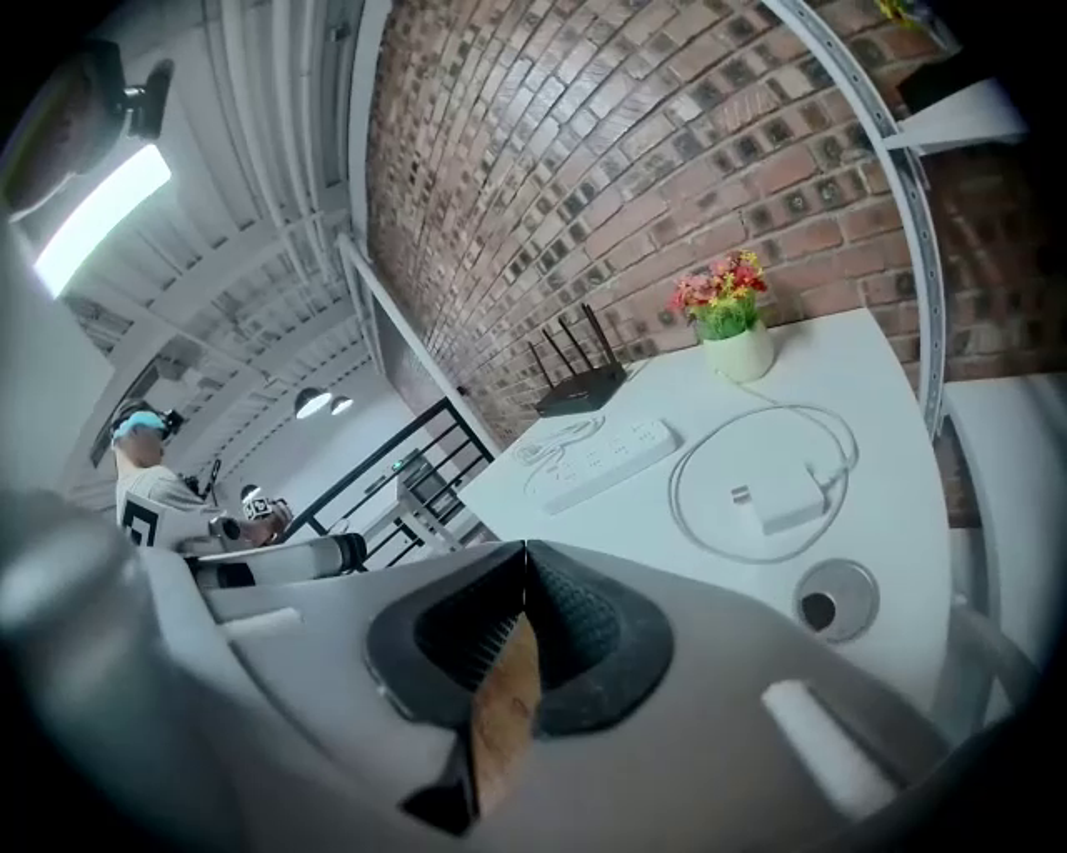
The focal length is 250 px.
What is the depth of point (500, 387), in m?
1.46
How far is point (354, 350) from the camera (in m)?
3.79
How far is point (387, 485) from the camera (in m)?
1.38
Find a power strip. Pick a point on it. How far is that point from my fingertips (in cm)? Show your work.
Where the fingertips would meet: at (516, 537), depth ≈ 10.7 cm
Power strip: at (594, 463), depth ≈ 36.0 cm
Ahead = object depth − fingertip depth = 36.0 − 10.7 = 25.3 cm
Right of the fingertips ≈ 9.9 cm
Down from the fingertips ≈ 1.3 cm
Straight-line distance = √(ahead² + right² + down²) = √(25.3² + 9.9² + 1.3²) = 27.2 cm
